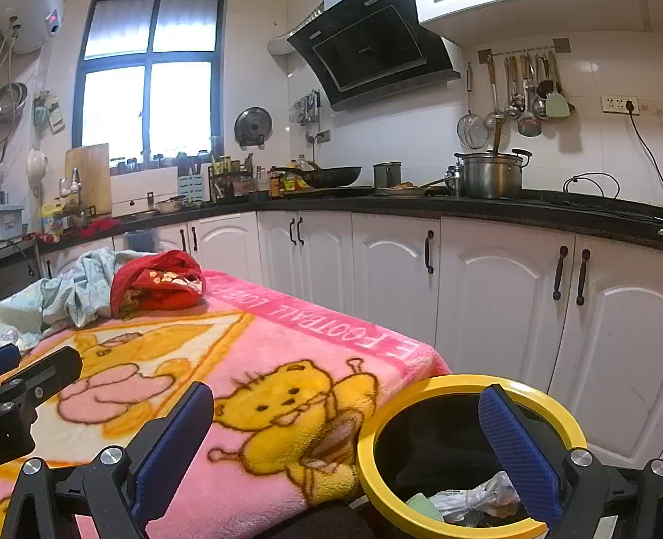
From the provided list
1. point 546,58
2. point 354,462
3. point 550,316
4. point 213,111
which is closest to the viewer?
point 354,462

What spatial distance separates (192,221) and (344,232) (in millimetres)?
887

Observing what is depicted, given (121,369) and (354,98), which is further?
(354,98)

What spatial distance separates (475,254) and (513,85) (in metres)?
0.842

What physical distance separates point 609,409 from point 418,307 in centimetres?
66.1

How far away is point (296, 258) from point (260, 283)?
1.388ft

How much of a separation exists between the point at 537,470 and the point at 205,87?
2726mm

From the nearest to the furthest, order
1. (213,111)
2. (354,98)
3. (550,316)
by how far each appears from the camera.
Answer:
1. (550,316)
2. (354,98)
3. (213,111)

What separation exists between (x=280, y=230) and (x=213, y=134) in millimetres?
1157

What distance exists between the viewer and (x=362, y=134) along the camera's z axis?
1821 mm

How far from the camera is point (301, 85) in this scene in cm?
222.3

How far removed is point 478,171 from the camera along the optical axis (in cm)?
104.0

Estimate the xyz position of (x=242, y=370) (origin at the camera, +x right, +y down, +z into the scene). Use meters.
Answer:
(-0.115, 0.127, 0.395)

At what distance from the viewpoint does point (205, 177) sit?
2136 millimetres

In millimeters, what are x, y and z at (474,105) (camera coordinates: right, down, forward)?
(615, -736, 1219)

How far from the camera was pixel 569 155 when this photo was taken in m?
0.935

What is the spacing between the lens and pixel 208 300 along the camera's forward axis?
0.688 meters

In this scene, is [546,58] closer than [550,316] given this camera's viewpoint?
No

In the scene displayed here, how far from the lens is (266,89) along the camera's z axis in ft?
7.463

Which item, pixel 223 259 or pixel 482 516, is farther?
pixel 223 259

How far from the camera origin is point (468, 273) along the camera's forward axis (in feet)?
2.733

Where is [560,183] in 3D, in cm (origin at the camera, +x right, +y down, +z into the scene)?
(86.1, -34.7, 99.6)

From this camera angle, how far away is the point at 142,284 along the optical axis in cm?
58.0
